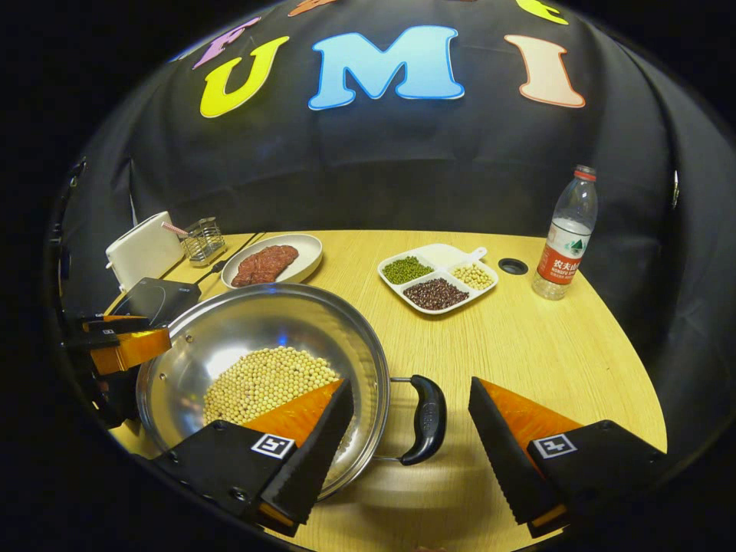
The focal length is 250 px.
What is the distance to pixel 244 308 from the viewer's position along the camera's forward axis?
0.282 m

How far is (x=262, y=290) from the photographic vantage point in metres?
0.281

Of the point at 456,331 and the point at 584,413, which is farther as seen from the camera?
the point at 456,331

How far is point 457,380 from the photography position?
22.8 cm

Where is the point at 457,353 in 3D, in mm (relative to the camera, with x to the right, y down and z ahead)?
(102, 104, 260)

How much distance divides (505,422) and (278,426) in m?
0.103

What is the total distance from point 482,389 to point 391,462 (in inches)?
5.08

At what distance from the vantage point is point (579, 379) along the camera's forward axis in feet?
0.590

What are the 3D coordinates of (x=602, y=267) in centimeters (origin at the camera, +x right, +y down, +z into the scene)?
(64.4, -3.2, 45.2)

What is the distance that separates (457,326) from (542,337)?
118mm

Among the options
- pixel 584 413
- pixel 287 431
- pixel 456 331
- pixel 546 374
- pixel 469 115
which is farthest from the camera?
pixel 469 115

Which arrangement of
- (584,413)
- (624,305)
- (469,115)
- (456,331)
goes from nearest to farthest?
(584,413) < (456,331) < (469,115) < (624,305)

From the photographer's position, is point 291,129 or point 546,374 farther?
point 291,129

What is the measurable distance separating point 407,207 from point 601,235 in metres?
0.530

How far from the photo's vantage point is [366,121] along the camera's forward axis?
47.0cm

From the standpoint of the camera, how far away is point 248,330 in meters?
0.282

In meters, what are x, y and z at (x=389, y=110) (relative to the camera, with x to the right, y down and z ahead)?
(0.028, -0.425, 0.442)

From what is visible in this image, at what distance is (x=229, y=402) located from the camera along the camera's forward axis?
0.682 feet

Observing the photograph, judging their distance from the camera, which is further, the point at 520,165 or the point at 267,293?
the point at 520,165

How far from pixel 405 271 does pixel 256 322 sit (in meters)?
0.249

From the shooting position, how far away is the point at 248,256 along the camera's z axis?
19.70 inches

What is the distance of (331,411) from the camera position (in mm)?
105

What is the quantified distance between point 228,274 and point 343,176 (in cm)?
36.9
